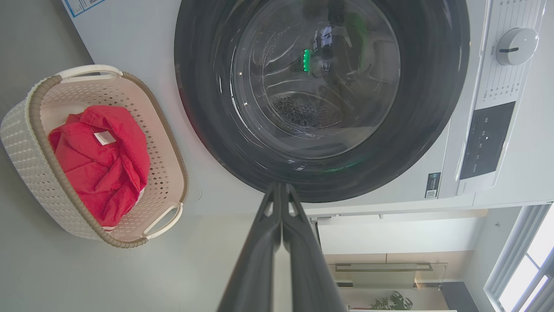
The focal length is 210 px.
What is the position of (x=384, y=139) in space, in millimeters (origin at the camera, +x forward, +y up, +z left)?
(404, 50, -203)

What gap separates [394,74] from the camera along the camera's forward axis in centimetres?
37.2

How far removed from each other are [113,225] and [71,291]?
0.506ft

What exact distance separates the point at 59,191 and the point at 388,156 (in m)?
0.528

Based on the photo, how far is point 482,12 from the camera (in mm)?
299

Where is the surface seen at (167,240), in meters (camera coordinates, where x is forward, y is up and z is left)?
(0.633, -0.230, 0.338)

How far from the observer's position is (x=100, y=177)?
0.362 metres

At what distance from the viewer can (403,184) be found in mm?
471

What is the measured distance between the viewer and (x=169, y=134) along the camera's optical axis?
458 mm

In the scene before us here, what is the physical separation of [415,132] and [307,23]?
0.917 feet

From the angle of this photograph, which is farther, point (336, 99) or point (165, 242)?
point (165, 242)

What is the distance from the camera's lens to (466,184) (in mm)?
452

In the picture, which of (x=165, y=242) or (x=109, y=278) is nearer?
(x=109, y=278)

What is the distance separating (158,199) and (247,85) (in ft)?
1.039

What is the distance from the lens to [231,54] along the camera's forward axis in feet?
1.293

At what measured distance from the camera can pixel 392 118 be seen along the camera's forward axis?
0.389 m

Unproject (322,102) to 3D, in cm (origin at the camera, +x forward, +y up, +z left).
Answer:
(44.0, 13.0, -9.2)

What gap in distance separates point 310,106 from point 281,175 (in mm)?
159

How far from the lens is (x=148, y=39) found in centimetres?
38.8

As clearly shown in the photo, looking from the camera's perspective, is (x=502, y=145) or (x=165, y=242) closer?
(x=502, y=145)

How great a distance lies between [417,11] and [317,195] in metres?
0.347
